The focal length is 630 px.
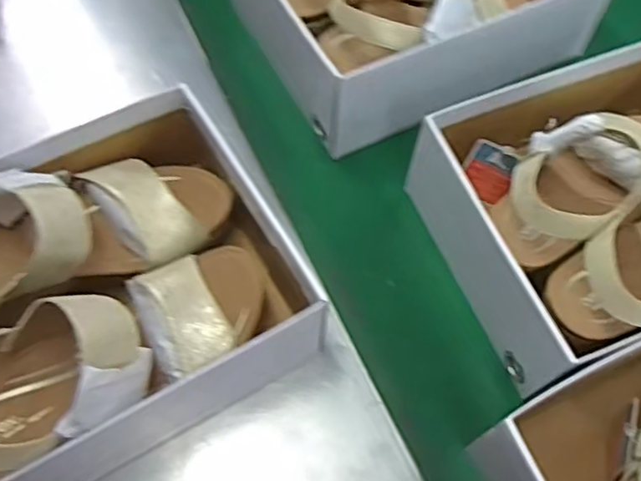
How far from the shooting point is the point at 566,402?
515mm

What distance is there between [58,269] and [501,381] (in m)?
0.34

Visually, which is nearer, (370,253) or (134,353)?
(134,353)

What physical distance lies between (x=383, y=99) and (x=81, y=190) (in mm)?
260

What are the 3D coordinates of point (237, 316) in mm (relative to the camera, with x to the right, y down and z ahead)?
(-61, 56, 462)

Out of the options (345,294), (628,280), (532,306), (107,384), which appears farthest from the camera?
(345,294)

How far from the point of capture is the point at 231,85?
2.311ft

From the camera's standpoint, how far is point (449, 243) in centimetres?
52.7

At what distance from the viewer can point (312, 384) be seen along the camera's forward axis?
0.49m

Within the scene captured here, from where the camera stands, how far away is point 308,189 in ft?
1.94

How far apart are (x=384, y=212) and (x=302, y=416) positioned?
0.20 metres

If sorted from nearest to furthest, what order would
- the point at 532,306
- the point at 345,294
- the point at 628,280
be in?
1. the point at 532,306
2. the point at 628,280
3. the point at 345,294

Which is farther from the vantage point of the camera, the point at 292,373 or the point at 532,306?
the point at 292,373

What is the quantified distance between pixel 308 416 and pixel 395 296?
0.13 meters

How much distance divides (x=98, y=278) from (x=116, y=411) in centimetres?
12.9

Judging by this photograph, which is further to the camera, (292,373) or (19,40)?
(19,40)

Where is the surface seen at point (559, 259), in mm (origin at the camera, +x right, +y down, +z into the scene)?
(174, 14, 463)

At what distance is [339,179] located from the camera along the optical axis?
0.60 metres

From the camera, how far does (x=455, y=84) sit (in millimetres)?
586

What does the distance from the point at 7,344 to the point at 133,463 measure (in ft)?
0.41

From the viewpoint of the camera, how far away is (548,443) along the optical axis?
19.81 inches

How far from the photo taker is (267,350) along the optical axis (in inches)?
19.49

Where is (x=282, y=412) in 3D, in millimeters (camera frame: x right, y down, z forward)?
(-29, 132, 482)
